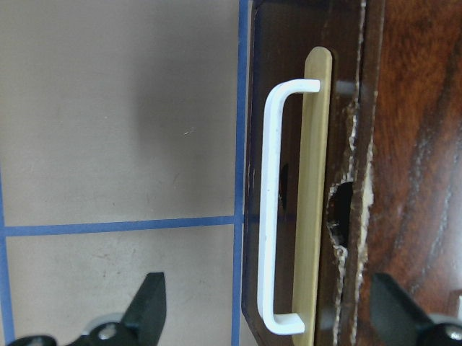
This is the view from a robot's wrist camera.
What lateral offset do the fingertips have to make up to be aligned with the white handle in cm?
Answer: Right: 2.2 cm.
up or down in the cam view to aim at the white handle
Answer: Down.
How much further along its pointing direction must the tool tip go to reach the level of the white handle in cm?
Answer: About 5.7 cm.
